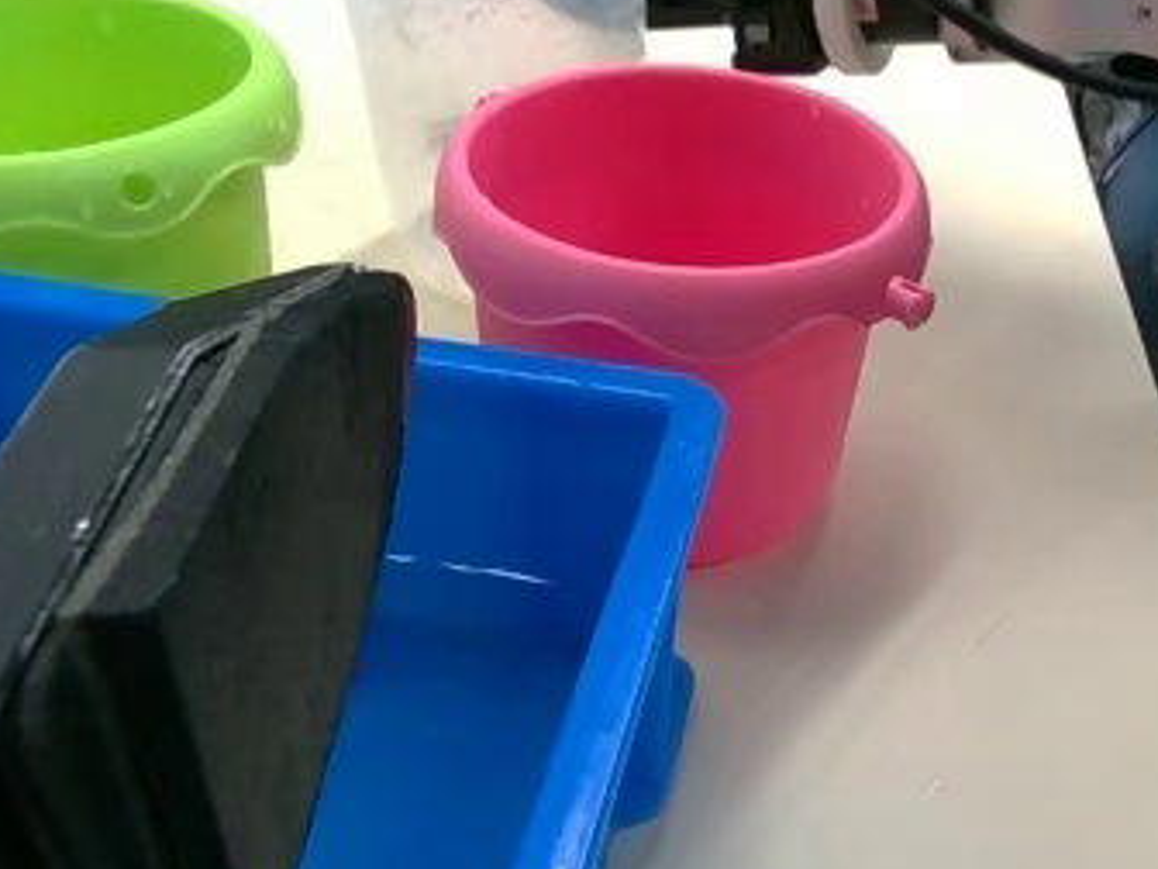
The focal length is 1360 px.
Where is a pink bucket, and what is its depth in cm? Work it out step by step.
Position in the image: (722, 229)
Edge pixels: (542, 84), (849, 411)
Size in the image = sqrt((849 - 542)**2 + (411 - 84)**2) = 449 px
Actual size ~ 12.1 cm
Distance from the camera = focal length * actual size / size in the image = 1360 * 12.1 / 449 = 36.7 cm
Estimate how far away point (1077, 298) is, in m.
0.458
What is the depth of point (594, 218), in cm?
38.2
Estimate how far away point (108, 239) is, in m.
0.308
